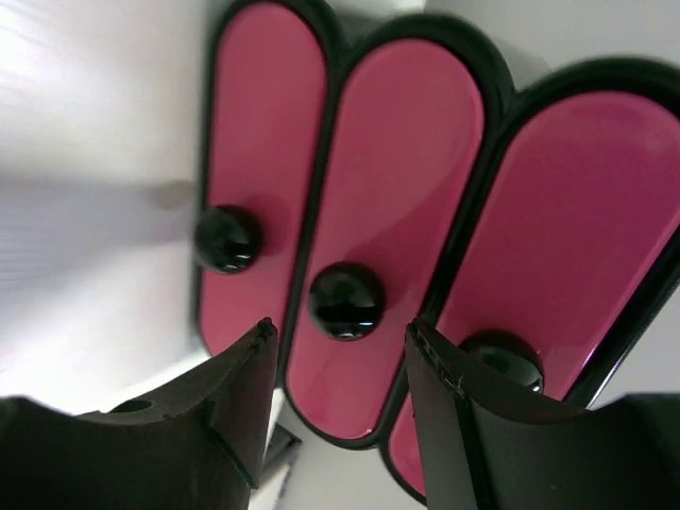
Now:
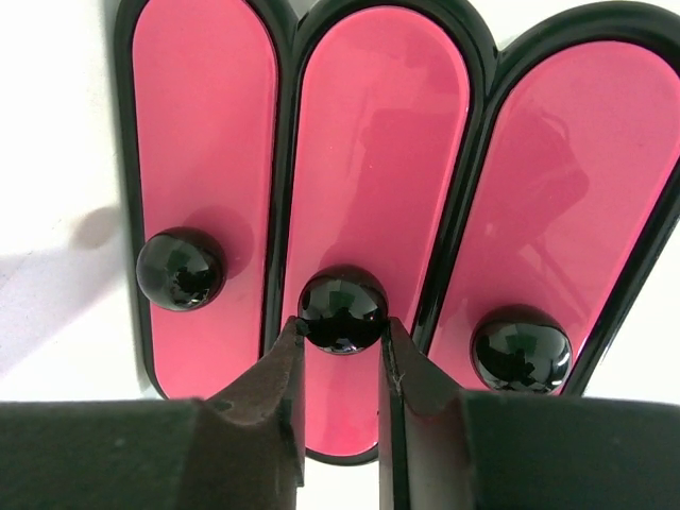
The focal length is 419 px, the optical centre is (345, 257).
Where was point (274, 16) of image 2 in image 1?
[330, 41]
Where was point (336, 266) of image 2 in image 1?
[348, 261]
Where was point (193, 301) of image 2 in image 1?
[229, 266]
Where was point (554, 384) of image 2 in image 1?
hidden
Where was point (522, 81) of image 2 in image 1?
[534, 122]
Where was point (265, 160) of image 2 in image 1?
[307, 159]
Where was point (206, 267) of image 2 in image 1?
[246, 241]
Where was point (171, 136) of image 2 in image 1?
[239, 128]
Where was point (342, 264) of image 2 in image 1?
[354, 261]
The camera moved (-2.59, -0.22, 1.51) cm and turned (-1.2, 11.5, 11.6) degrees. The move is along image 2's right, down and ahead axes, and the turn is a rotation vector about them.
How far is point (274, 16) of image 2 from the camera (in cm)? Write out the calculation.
In image 1: (330, 41)
Lens distortion: small
Without the rotation = (330, 41) rotated by (1.2, -11.5, -11.6) degrees = (197, 38)
Parallax in x = 197 − 274 = -77 px
Pixels from centre = 197 − 345 = -148 px
Depth = (focal length × move right − pixels from centre × move ahead) / parallax = (419 × (-2.59) − (-148) × 1.51) / (-77) = (-1085.21 − (-223.48)) / (-77) = -861.73 / (-77) = 11.2 cm
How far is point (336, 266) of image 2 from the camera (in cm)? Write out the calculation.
In image 1: (348, 261)
Lens distortion: small
Without the rotation = (348, 261) rotated by (1.2, -11.5, -11.6) degrees = (263, 260)
Parallax in x = 263 − 336 = -73 px
Pixels from centre = 263 − 345 = -82 px
Depth = (focal length × move right − pixels from centre × move ahead) / parallax = (419 × (-2.59) − (-82) × 1.51) / (-73) = (-1085.21 − (-123.82)) / (-73) = -961.39 / (-73) = 13.2 cm
